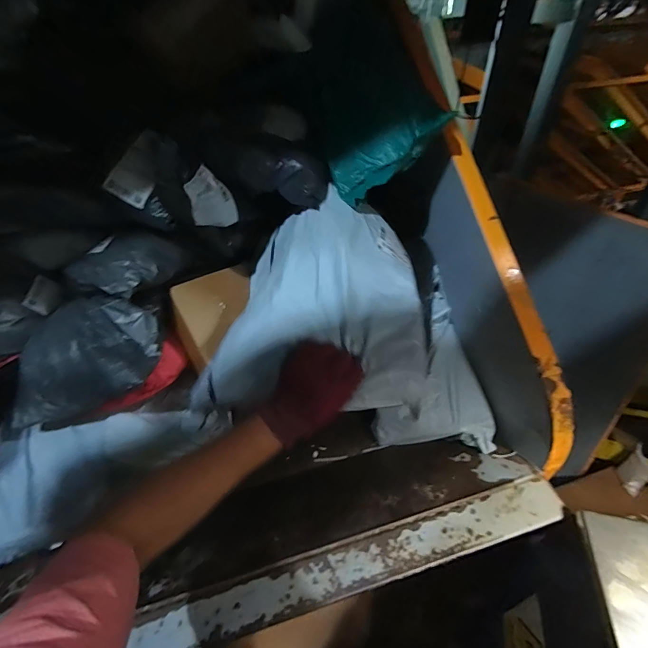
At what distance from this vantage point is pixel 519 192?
1604 millimetres

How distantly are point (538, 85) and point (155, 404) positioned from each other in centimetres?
267.5

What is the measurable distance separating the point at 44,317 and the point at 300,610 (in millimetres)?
683

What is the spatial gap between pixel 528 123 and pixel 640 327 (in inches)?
71.39

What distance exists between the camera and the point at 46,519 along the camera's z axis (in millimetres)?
586

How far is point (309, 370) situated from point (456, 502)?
1.154 feet

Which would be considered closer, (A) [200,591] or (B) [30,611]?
(B) [30,611]

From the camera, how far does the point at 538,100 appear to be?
222.2 cm

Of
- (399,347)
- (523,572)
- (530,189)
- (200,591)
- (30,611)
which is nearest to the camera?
(30,611)

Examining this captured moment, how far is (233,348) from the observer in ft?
1.741

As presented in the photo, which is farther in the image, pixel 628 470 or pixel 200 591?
pixel 628 470

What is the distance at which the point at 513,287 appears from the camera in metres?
0.566

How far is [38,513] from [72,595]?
429 mm

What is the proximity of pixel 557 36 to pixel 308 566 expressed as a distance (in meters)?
2.777

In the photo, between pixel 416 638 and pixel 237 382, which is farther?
pixel 416 638

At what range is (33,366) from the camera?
2.047ft

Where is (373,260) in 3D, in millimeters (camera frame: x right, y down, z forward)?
(76, -98, 563)

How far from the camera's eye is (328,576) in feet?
1.650

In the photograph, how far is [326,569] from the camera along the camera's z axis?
508 mm

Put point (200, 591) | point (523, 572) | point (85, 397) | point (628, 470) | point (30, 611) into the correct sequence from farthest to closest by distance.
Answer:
point (628, 470), point (523, 572), point (85, 397), point (200, 591), point (30, 611)

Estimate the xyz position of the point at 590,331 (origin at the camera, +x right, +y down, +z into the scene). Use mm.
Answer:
(893, 26, 1224)

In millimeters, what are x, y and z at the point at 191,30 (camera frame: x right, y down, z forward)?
(-225, -500, 622)

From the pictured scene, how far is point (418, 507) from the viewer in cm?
56.7
